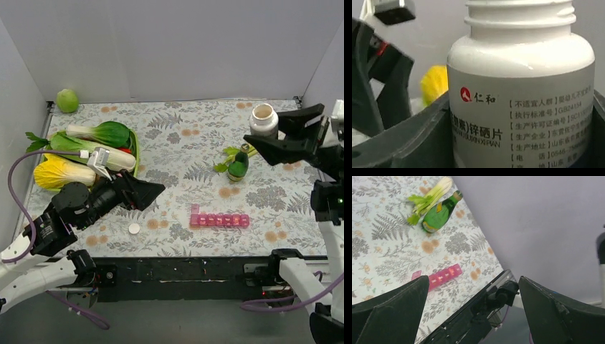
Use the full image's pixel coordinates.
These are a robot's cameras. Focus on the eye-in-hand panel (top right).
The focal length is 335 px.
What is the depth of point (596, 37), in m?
1.028
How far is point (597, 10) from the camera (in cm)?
101.6
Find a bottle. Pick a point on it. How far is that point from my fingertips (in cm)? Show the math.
Where the fingertips would meet: at (524, 93), depth ≈ 14.9 cm
Bottle: at (520, 97), depth ≈ 9.3 cm
Forward = object depth - fingertip depth = 9.3 - 14.9 = -5.6 cm
Right of the fingertips ≈ 0.0 cm
Down from the fingertips ≈ -0.6 cm
Distance = √(forward² + right² + down²) = √((-5.6)² + 0.0² + (-0.6)²) = 5.6 cm
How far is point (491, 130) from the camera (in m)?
0.097
